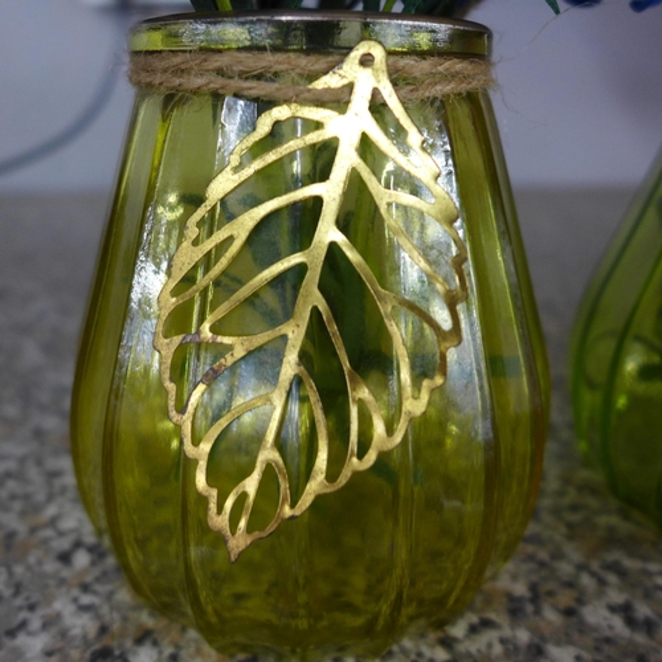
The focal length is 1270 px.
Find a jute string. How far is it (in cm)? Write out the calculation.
Location: (298, 74)
Endpoints: (129, 72), (491, 77)
Apparent size = √((491 − 129)² + (77 − 72)²) = 362 px
Actual size ≈ 5.7 cm
Distance from the camera = focal length × actual size / apparent size = 1270 × 5.7 / 362 = 20.0 cm
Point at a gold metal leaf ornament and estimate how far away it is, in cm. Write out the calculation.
Location: (309, 299)
Endpoints: (233, 558), (380, 45)
Apparent size = √((380 − 233)² + (558 − 45)²) = 534 px
Actual size ≈ 8.5 cm
Distance from the camera = focal length × actual size / apparent size = 1270 × 8.5 / 534 = 20.2 cm
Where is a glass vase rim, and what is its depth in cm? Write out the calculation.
Location: (309, 33)
Endpoints: (131, 31), (489, 33)
Apparent size = √((489 − 131)² + (33 − 31)²) = 358 px
Actual size ≈ 5.6 cm
Distance from the camera = focal length × actual size / apparent size = 1270 × 5.6 / 358 = 19.9 cm
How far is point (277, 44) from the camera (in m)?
0.195
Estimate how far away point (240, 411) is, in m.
0.202
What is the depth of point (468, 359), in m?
0.210
